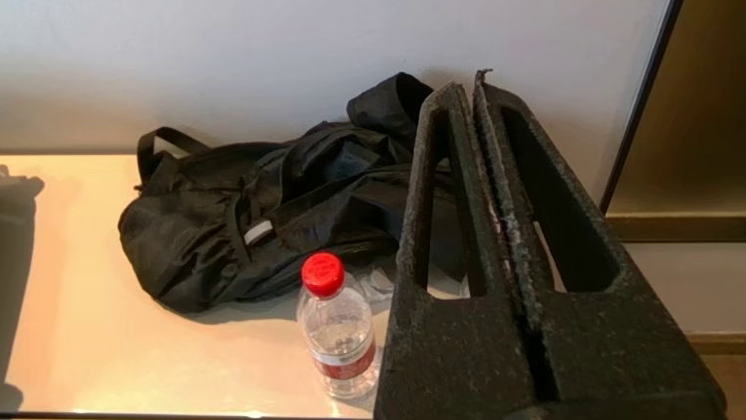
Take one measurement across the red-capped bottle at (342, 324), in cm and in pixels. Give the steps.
Real span ≈ 5.6 cm
Opposite edges: (307, 337), (372, 314)
Span in pixels = √((372 − 307)² + (337 − 314)²) = 69 px
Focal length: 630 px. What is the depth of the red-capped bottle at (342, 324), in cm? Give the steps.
Distance from the camera = focal length × real span ÷ span in pixels = 630 × 5.6 ÷ 69 = 51.1 cm
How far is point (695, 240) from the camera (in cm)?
93.5
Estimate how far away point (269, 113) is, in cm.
77.7
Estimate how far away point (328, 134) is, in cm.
66.3
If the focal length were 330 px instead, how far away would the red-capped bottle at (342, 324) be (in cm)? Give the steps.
Distance from the camera = focal length × real span ÷ span in pixels = 330 × 5.6 ÷ 69 = 26.8 cm
